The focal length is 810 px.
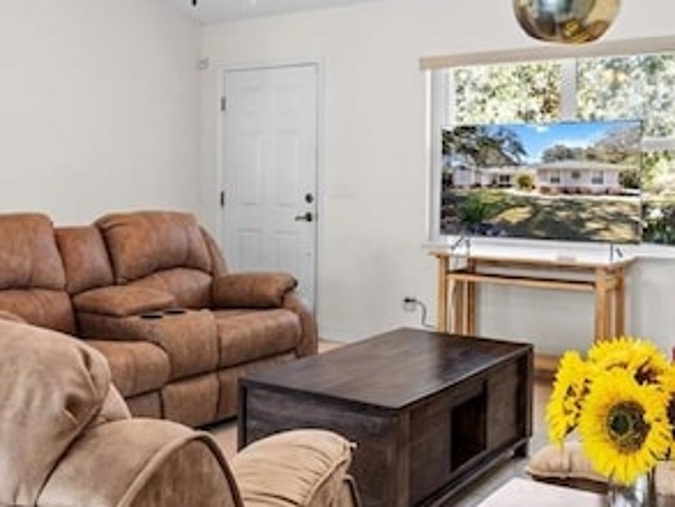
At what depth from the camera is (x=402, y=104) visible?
18.1ft

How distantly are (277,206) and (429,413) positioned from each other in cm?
366

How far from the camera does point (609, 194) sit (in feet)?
15.7

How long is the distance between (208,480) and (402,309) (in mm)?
4665

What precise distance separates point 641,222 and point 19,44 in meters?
4.07

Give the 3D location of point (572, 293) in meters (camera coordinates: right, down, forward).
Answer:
(1.40, 0.23, 4.92)

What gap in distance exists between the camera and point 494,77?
5.20m

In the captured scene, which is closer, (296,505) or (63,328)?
(296,505)

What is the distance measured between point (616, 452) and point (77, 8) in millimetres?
5317

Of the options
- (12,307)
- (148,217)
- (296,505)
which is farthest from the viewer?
(148,217)

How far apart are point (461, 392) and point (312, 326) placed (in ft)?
5.26

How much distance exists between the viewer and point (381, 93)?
5.59 metres

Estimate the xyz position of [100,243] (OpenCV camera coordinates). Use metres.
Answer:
(-1.24, -0.06, 4.24)

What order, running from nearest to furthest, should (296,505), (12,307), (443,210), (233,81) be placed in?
1. (296,505)
2. (12,307)
3. (443,210)
4. (233,81)

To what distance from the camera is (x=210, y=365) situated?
3794 millimetres

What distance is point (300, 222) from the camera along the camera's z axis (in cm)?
607

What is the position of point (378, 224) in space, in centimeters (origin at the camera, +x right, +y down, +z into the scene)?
(29, -21, 568)

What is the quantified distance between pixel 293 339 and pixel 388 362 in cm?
121

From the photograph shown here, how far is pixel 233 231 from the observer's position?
21.3ft

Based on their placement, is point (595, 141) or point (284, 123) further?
point (284, 123)

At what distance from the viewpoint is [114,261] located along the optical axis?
4.28 meters

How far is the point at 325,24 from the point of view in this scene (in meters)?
5.81
